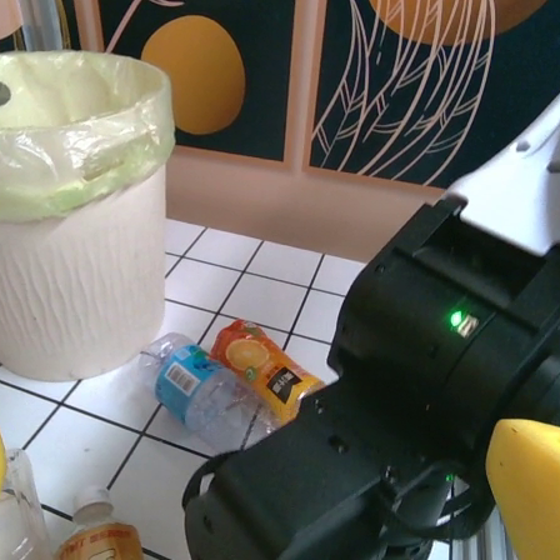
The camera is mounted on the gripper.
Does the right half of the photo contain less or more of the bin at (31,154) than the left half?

less

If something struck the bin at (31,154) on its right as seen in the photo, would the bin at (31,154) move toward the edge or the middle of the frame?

the edge

